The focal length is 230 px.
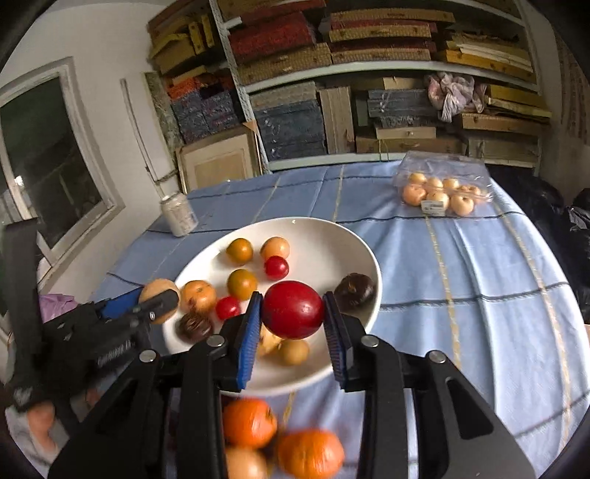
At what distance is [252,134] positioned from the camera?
1.187m

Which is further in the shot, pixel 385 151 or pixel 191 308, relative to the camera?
pixel 385 151

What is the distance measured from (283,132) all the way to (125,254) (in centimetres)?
109.8

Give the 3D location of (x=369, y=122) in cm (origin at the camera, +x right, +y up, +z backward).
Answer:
(45.5, 70.3, -113.9)

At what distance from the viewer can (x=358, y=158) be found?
3.891 feet

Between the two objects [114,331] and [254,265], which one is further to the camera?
[254,265]

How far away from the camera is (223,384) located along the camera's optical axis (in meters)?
0.060

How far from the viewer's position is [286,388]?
145 millimetres

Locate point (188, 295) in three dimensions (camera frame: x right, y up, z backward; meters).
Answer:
(-0.120, -0.062, -0.241)

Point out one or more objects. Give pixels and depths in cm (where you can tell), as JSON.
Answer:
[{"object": "glossy red plum", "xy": [292, 310], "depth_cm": 10.3}, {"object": "blurred oranges", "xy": [310, 453]}]

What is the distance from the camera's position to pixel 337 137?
118.1cm

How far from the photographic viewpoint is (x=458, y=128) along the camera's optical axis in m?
0.820

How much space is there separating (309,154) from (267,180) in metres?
0.824

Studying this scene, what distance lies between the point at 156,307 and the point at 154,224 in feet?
1.594

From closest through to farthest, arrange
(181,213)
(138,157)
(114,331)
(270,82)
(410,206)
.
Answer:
(114,331), (410,206), (181,213), (270,82), (138,157)

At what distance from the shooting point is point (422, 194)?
329 mm

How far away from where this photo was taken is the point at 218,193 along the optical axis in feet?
1.942

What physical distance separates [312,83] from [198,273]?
3.880ft
